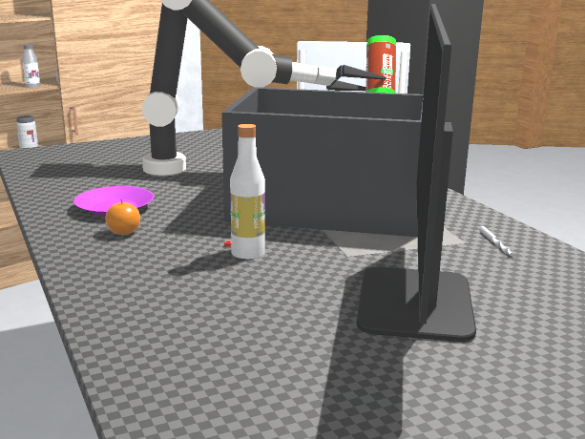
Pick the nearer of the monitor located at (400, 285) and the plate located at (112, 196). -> The monitor
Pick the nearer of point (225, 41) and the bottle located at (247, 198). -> The bottle located at (247, 198)
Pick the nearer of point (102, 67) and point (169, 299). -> Point (169, 299)
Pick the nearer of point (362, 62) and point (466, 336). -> Point (466, 336)
